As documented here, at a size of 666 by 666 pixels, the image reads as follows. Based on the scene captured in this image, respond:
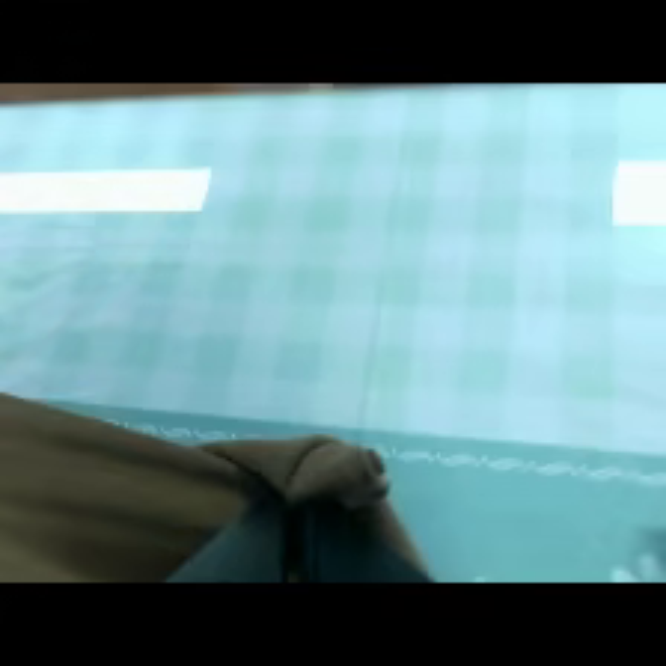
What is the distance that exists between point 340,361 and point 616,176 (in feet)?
0.918

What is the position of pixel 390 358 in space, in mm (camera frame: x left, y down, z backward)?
(-85, -10, -570)

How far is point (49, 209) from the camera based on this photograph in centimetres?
72.8

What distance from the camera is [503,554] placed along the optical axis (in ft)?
1.604

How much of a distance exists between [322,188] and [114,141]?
25.1 centimetres

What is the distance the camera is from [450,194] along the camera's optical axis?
0.615m

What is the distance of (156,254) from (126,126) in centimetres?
17.5

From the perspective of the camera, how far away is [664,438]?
1.609 ft

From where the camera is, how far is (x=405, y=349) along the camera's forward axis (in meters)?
0.570

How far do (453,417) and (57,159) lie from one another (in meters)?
0.517

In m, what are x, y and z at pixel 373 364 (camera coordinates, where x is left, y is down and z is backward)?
(-0.071, -0.005, -0.572)

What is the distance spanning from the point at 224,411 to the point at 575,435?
11.07 inches

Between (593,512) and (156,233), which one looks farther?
(156,233)

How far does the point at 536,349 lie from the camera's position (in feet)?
1.776

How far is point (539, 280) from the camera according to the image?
1.850ft

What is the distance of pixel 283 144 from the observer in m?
0.683

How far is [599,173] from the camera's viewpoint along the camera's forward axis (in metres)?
0.582

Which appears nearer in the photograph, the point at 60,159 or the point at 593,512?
the point at 593,512

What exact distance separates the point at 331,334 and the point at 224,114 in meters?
0.288

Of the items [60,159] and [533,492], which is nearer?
[533,492]

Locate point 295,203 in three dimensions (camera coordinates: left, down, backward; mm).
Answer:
(-6, -160, -654)
